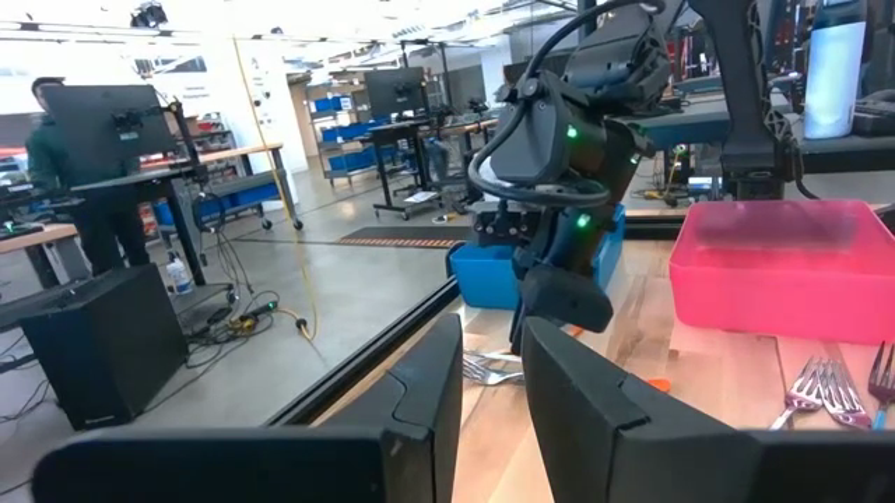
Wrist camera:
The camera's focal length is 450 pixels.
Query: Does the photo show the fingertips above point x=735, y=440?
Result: yes
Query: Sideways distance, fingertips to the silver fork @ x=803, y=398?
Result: right by 0.253 meters
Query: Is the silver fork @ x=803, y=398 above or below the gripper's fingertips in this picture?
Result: below
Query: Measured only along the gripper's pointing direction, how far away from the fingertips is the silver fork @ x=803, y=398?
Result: 0.184 meters
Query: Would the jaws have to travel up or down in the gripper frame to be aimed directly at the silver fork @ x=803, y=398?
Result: down
